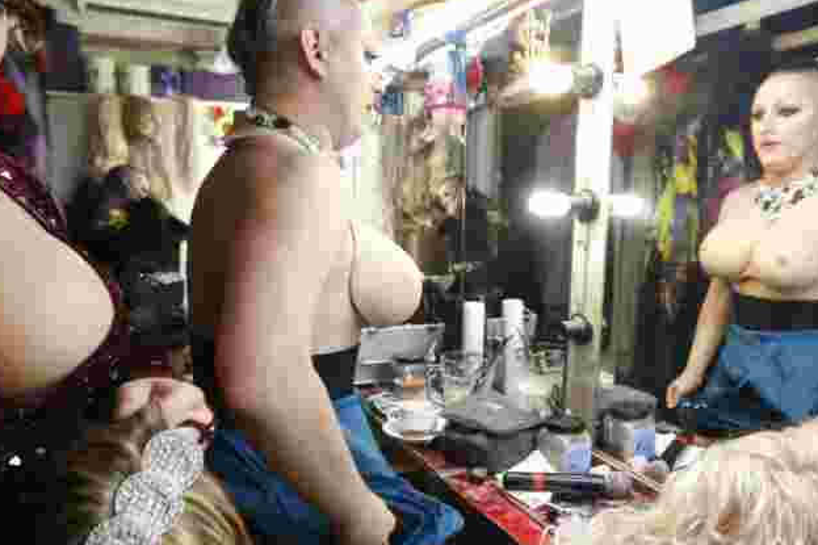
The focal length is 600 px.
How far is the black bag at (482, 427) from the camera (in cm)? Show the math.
Opposite edges: (433, 441), (538, 440)
True span ≈ 26.5 cm
Apparent span = √((538 − 433)² + (441 − 440)²) = 105 px
Distance = focal length × true span / apparent span = 600 × 26.5 / 105 = 151.4 cm
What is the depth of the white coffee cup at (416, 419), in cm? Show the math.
Opposite edges: (389, 418), (442, 418)
True span ≈ 14.7 cm
Apparent span = 442 − 389 = 53 px
Distance = focal length × true span / apparent span = 600 × 14.7 / 53 = 166.4 cm
